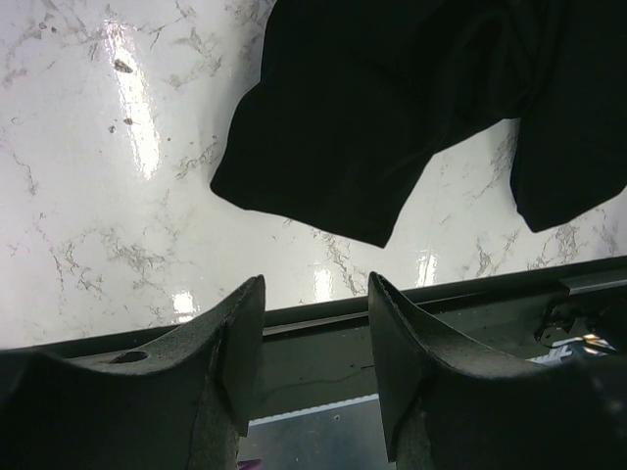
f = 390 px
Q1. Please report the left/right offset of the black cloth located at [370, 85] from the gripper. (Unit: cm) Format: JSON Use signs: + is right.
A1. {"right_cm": 3.4}

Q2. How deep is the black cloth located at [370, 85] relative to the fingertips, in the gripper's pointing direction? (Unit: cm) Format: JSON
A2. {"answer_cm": 14.0}

